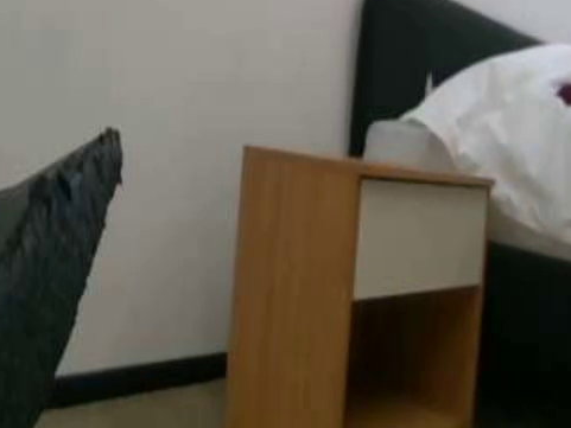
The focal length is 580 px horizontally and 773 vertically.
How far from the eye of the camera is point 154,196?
126.8 centimetres

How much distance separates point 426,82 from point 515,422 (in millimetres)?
727

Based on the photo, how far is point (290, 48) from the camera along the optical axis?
1.430m

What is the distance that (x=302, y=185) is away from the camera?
3.271 ft

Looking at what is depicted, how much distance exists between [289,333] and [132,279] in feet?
1.353

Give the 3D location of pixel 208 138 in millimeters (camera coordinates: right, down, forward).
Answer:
(-175, -133, 1329)

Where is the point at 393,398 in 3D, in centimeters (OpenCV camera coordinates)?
(22.6, 28.6, 121.6)

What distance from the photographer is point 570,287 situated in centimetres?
111.4

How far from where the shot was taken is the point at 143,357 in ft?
4.247

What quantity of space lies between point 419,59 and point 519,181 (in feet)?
1.769

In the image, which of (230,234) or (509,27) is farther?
(509,27)

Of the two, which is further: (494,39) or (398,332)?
(494,39)

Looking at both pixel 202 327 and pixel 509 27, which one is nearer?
pixel 202 327

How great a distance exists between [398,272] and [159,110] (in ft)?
1.929

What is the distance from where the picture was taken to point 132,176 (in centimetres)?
122.7

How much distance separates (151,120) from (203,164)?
0.149m

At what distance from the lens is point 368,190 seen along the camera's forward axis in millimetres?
905

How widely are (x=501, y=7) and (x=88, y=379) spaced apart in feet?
5.009

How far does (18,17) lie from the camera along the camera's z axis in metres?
1.058

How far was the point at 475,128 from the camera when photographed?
1260mm

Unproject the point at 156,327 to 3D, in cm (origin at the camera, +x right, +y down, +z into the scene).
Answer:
(-28.3, 18.5, 130.5)
